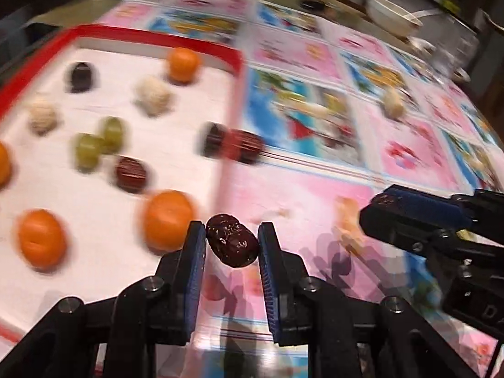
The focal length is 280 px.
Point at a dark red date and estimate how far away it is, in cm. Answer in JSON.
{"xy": [232, 246], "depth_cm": 10.7}
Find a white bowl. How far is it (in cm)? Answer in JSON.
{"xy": [391, 14], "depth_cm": 63.1}
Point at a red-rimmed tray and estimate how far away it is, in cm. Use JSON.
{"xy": [23, 81], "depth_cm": 20.6}
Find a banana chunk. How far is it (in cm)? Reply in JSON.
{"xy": [393, 104], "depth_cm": 30.7}
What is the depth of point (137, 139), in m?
0.216
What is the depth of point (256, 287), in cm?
16.1
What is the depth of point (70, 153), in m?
0.193
